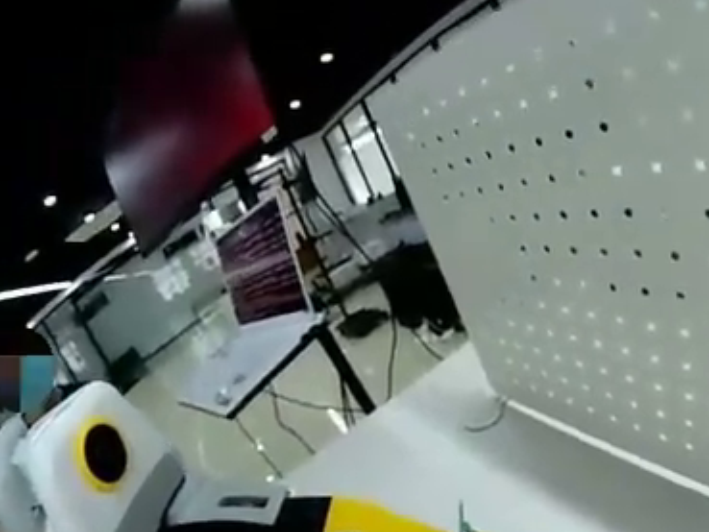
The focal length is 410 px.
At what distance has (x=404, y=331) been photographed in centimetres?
295.5

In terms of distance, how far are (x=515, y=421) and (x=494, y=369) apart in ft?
0.212

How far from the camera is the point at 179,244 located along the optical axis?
576.3 centimetres

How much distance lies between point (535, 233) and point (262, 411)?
299.3 centimetres

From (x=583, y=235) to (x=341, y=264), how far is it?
4722mm

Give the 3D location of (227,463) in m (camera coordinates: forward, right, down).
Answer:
(2.475, -0.944, 1.275)

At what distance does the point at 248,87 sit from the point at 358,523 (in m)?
0.571

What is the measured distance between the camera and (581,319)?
0.264m

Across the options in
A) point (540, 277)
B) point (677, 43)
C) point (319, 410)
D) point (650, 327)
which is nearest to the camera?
point (677, 43)

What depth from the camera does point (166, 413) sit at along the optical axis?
13.725ft

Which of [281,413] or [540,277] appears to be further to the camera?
[281,413]

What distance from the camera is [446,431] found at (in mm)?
449

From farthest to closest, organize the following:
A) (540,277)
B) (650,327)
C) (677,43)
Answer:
(540,277)
(650,327)
(677,43)

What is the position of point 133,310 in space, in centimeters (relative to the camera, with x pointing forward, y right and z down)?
(541.6, -334.0, 45.6)

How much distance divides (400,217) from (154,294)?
436.4 centimetres

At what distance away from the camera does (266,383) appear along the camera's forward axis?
64.6 cm

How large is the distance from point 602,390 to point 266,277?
2.210 ft

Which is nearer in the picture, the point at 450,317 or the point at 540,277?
the point at 540,277

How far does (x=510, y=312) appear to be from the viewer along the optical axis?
0.348 metres

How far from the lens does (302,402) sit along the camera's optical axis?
2.680m

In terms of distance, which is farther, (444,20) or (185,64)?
(444,20)

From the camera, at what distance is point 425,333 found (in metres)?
2.682

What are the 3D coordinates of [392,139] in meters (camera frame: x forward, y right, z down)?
(0.388, 0.032, -0.125)
